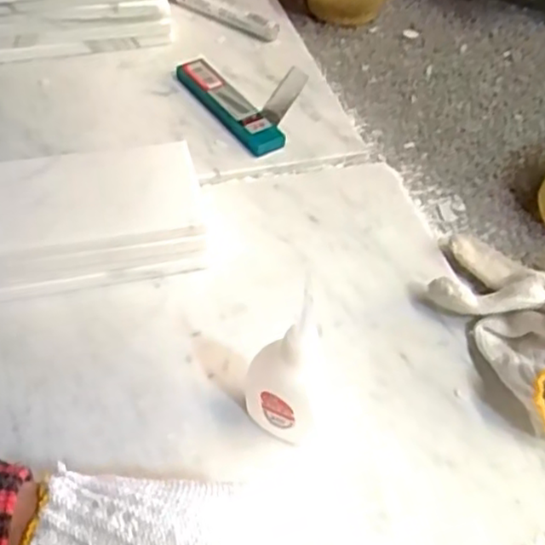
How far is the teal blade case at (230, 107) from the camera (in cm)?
49.6
